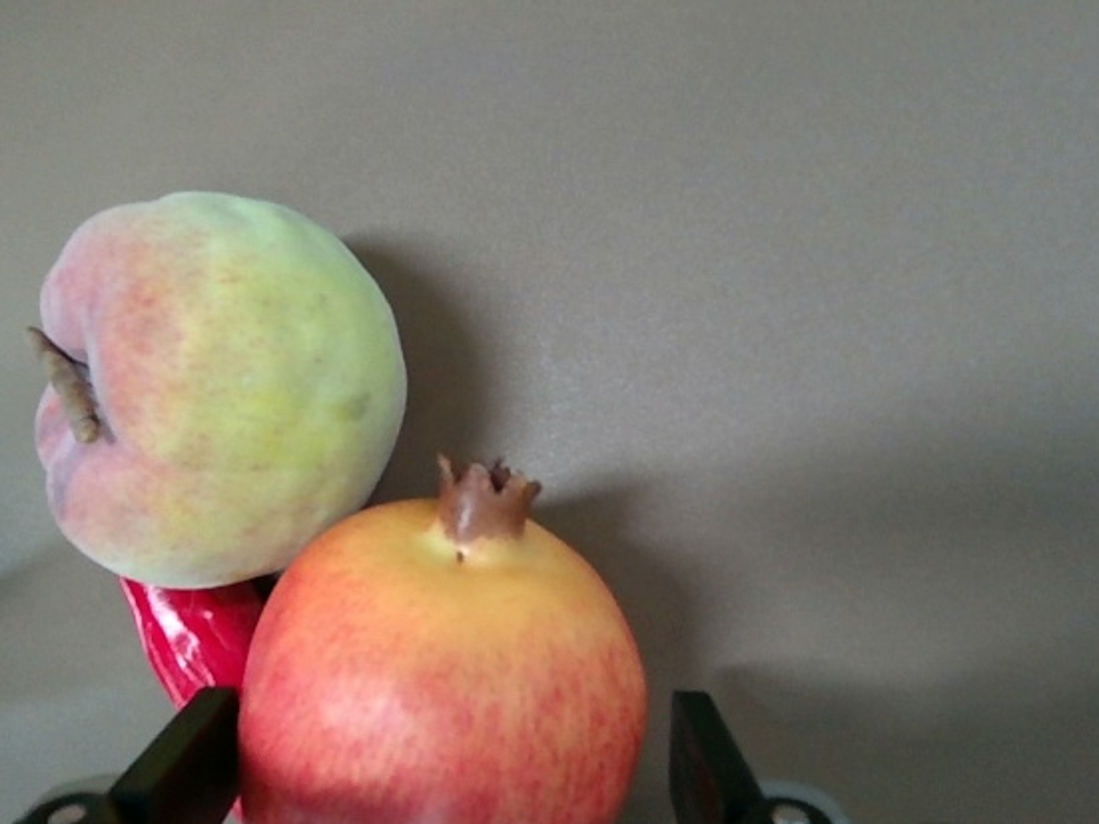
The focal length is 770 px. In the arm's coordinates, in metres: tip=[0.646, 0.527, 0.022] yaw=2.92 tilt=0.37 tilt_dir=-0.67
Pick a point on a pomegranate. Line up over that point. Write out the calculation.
Pomegranate: pixel (441, 687)
Spot straight below the gripper: (464, 711)
Error right in the image ≈ 0.015 m, ignoring height (the point only appears left of the landing spot because of the viewpoint)
Error up in the image ≈ 0.019 m
Image right, in the arm's axes = (cos(yaw), sin(yaw)) = (cos(2.92), sin(2.92)) = (-0.976, 0.220)
Image up, in the arm's axes = (-sin(yaw), cos(yaw)) = (-0.220, -0.976)
Move = error right × image right + error up × image up = 0.015 × (-0.976, 0.220) + 0.019 × (-0.220, -0.976) = (-0.019, -0.015) m
New position = tip + move = (0.646, 0.527) + (-0.019, -0.015) = (0.627, 0.512) m
Length of the move = √((-0.019)² + (-0.015)²) = 0.024 m
Lined up to begin with (within 0.02 m)? 0.024 ≥ 0.02, so no
